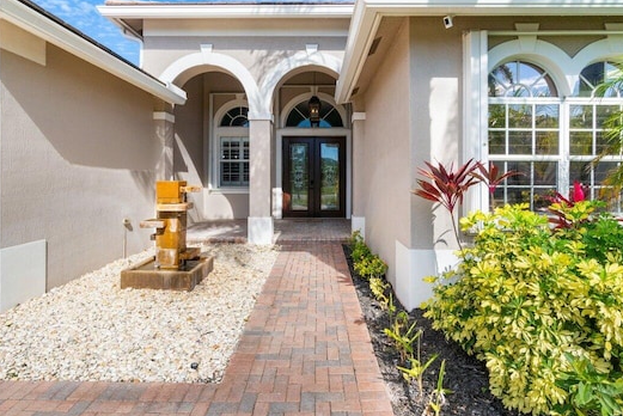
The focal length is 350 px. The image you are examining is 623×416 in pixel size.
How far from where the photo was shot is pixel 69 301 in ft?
14.0

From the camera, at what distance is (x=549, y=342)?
2094mm

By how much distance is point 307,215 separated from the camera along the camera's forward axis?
38.2 ft

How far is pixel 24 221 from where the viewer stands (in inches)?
165

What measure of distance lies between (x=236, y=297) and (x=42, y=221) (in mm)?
2659

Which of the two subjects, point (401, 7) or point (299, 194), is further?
point (299, 194)

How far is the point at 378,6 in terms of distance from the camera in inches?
137

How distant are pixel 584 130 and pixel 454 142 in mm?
1548

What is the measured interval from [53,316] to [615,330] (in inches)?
194

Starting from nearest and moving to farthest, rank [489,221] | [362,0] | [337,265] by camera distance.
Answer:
[489,221]
[362,0]
[337,265]

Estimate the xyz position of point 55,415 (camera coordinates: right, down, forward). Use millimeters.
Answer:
(-1687, 1364, 2350)

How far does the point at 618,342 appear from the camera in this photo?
1.88 metres

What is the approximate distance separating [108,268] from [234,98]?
7147mm

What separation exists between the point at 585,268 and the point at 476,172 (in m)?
1.93

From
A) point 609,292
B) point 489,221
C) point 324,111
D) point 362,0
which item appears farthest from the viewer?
point 324,111

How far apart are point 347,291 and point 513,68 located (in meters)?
3.44

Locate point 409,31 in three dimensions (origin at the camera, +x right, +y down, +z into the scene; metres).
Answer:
(1.10, -1.97, 3.80)

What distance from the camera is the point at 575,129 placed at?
3.99 m

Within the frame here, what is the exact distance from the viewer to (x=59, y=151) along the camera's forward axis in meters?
4.70

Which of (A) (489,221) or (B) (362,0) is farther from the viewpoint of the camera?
(B) (362,0)

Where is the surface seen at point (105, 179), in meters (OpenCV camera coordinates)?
(-3.41, -0.47, 5.74)

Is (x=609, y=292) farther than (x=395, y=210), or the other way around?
(x=395, y=210)

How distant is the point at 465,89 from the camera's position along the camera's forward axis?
3.80m
